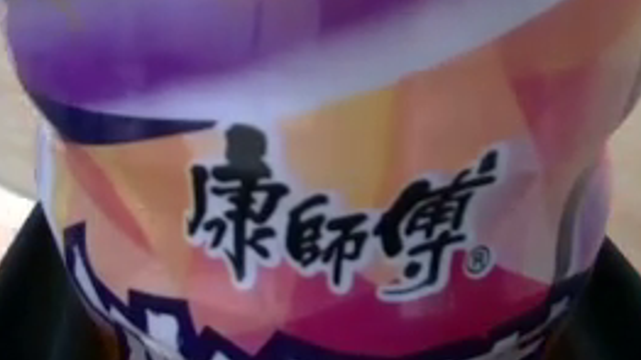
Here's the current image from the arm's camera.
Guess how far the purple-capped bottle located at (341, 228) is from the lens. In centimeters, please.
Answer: About 7 centimeters.
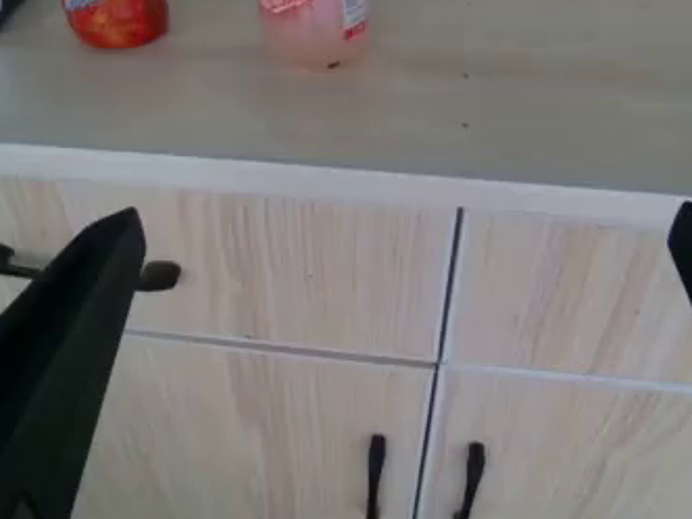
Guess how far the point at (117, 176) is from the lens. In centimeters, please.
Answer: About 37 centimeters.
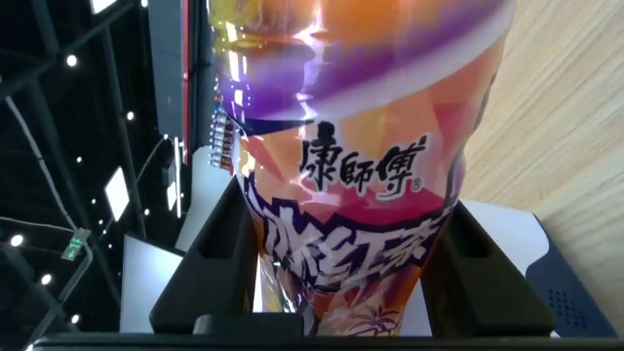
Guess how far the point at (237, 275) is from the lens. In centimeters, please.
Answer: About 7 centimeters.
